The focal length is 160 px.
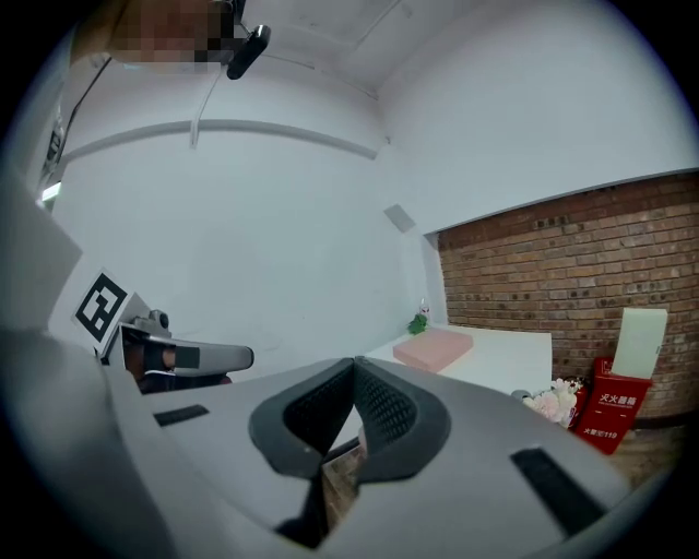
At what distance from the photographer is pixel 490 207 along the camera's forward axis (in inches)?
29.08

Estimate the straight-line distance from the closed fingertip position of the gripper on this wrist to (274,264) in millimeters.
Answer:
759

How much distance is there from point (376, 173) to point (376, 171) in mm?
12

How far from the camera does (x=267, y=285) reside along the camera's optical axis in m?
0.728

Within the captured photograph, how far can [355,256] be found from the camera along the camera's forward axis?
3.290ft

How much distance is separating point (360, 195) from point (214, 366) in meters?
1.181

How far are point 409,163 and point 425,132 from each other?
271mm

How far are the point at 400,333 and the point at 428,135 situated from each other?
1.476 meters

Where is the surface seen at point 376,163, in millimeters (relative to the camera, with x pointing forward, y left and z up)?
(1178, -187, 934)

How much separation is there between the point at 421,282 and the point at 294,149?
1.253 metres

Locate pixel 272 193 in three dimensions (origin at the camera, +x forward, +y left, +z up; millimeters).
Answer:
(772, 430, 448)

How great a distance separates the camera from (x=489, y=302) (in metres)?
0.924

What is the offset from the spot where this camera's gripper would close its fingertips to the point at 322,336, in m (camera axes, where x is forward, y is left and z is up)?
(0.735, 0.156, -0.262)

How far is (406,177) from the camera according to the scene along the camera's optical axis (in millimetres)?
1121

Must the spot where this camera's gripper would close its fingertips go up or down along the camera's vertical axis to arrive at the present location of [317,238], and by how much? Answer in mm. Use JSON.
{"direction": "up", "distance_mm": 270}

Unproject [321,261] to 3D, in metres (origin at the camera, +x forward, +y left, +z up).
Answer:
(0.884, 0.172, 0.089)

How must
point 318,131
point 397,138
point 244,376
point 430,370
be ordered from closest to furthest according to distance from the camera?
point 430,370 → point 244,376 → point 318,131 → point 397,138

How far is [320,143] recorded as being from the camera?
3.120 feet

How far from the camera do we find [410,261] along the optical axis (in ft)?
4.013

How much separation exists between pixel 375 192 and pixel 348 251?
0.546 metres

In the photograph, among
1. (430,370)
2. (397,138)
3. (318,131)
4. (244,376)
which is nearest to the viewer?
(430,370)

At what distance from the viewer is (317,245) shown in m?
0.880

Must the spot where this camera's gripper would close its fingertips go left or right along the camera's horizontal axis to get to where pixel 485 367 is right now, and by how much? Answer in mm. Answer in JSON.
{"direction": "right", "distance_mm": 521}

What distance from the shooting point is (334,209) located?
0.959 m

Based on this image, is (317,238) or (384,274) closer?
(317,238)

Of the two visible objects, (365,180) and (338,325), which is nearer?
(338,325)

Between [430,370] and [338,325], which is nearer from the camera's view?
[430,370]
